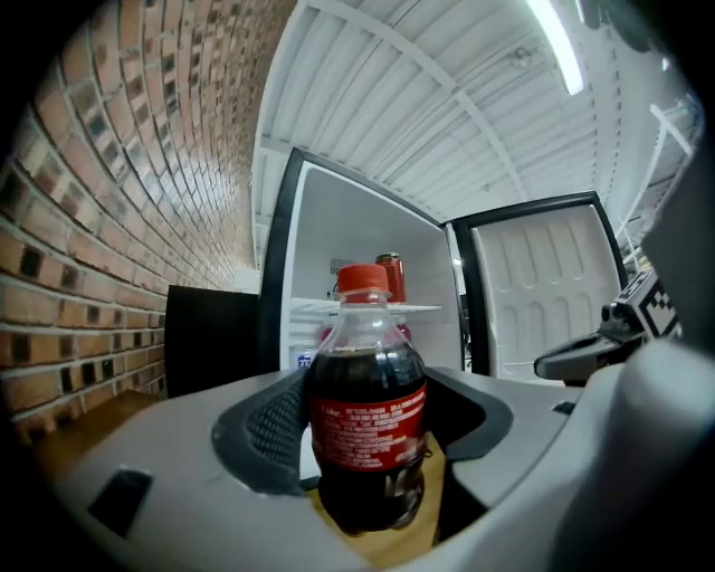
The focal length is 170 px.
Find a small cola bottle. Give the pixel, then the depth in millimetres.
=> (368, 415), 73 mm
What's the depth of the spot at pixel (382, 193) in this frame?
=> around 291 mm
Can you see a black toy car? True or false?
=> false
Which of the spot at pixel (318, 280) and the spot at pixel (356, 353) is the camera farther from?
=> the spot at pixel (318, 280)
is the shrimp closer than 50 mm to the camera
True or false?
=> I'd need a view that shows the shrimp, and this one doesn't.
